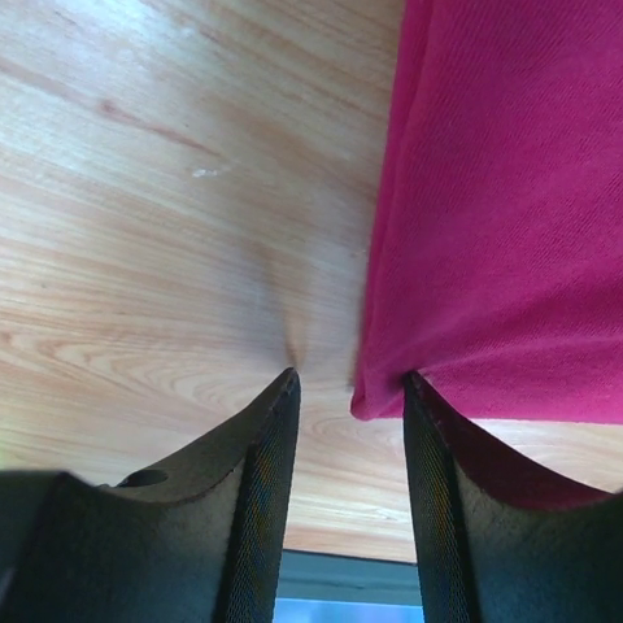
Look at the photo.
(1) What's the horizontal offset of the red cloth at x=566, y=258 from the tool tip in this view?
Solution: Right by 4.8 cm
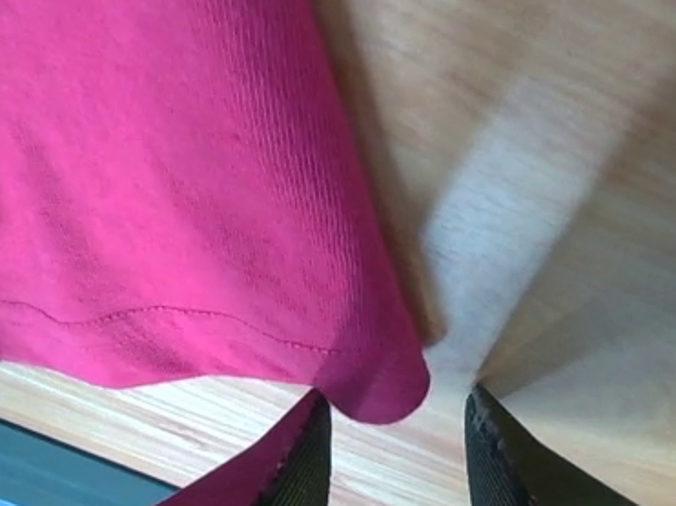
(2) What's the horizontal offset of the red cloth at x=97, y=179 from the tool tip in this view?
Solution: Left by 4.8 cm
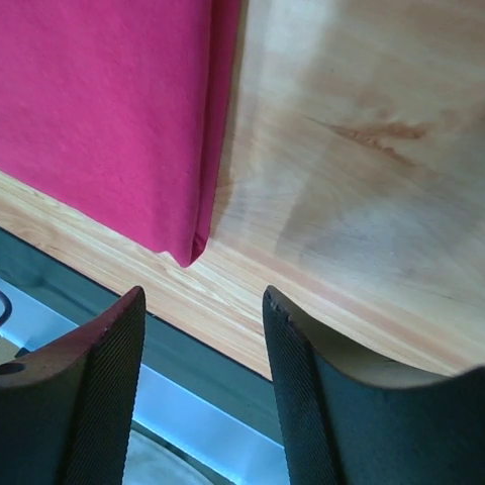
(3) What's the horizontal offset of the cloth at x=94, y=100 from the tool tip in this view?
Solution: Left by 3.7 cm
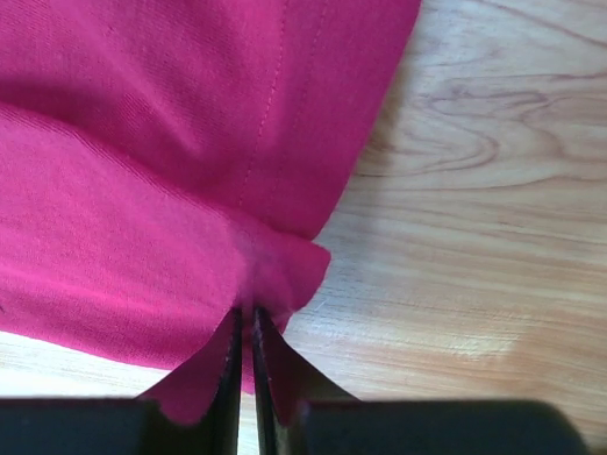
(4) What's the horizontal offset of the red cloth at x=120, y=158 from the tool tip in this view?
Solution: Left by 3.1 cm
